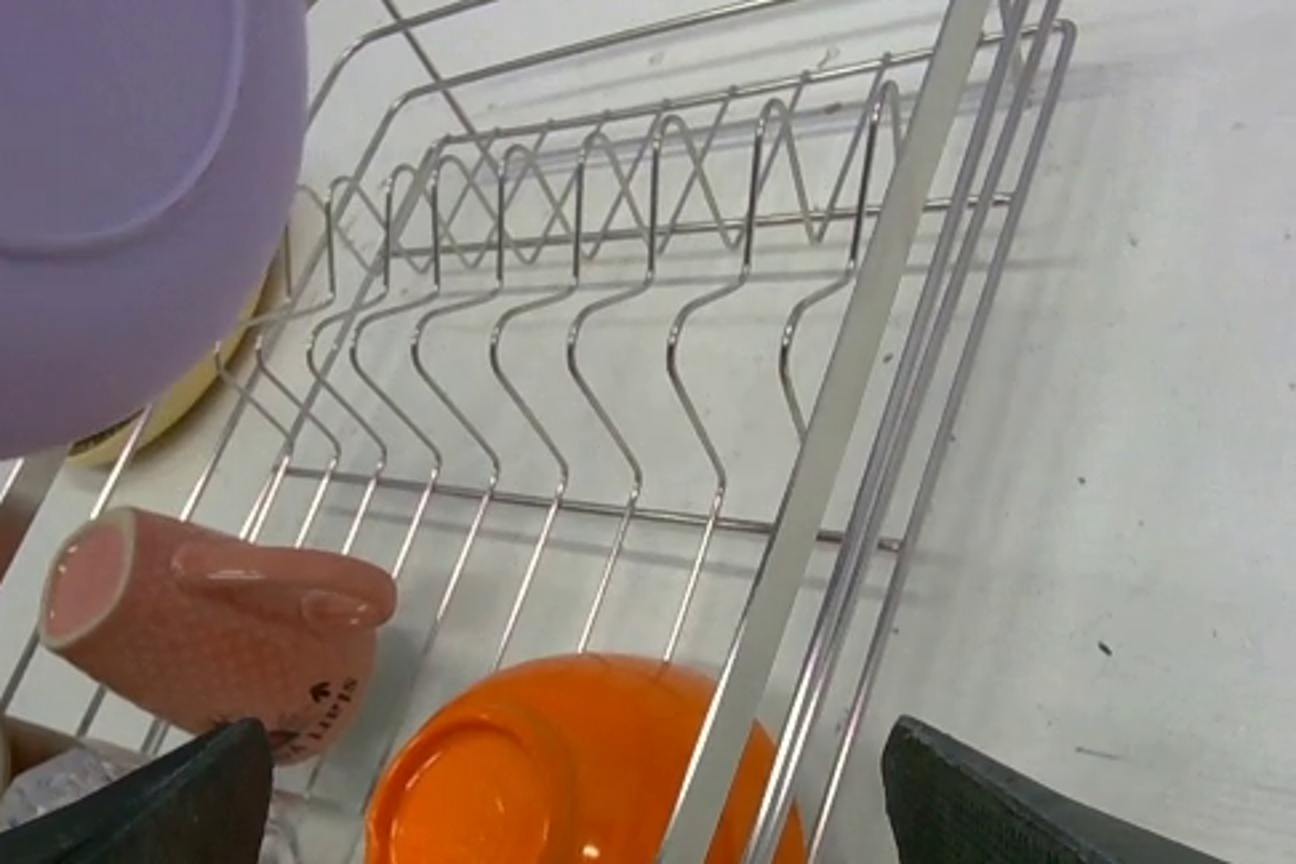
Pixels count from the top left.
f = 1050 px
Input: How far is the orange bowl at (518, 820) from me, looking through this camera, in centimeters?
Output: about 22.4 cm
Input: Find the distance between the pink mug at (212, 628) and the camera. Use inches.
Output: about 12.1 in
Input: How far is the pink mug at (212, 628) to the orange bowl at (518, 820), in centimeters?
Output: about 13.1 cm
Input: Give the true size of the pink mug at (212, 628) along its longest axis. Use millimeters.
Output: about 99 mm
